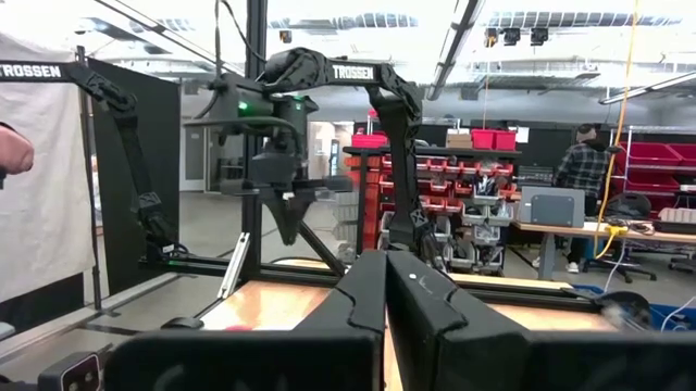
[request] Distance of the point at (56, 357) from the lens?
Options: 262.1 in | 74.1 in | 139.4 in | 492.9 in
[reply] 74.1 in
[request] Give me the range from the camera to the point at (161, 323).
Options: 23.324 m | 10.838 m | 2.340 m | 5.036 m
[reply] 2.340 m
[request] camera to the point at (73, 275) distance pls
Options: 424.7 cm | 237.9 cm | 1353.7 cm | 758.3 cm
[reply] 237.9 cm
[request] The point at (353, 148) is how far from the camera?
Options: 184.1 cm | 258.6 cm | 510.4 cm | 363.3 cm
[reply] 258.6 cm
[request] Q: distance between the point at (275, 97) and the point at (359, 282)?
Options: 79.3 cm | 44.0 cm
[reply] 44.0 cm
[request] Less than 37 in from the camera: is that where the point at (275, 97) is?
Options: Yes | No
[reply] Yes
